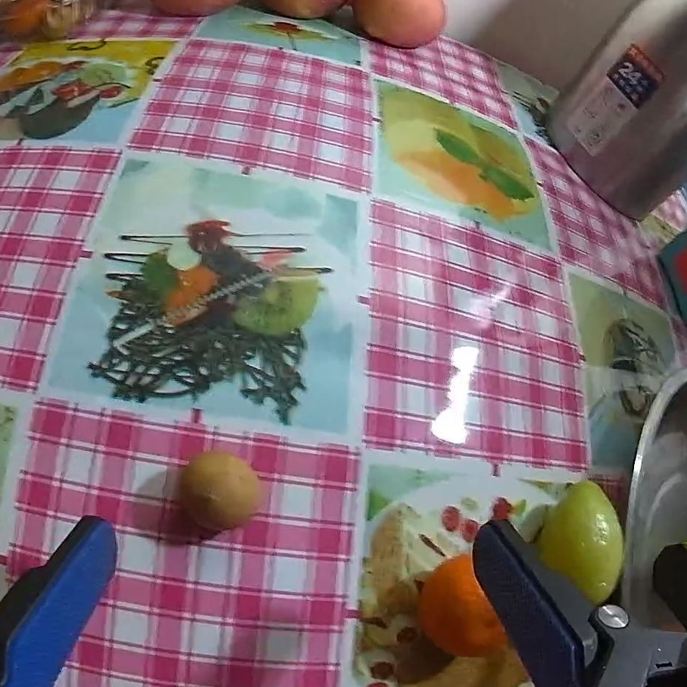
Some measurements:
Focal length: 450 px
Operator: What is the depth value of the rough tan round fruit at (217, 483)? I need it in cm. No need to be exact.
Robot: 13
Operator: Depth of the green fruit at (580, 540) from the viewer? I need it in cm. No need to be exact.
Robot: 14
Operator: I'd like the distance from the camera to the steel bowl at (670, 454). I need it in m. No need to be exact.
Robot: 0.20
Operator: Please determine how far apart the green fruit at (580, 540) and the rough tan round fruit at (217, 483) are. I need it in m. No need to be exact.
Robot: 0.14
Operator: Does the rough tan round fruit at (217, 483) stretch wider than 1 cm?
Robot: yes
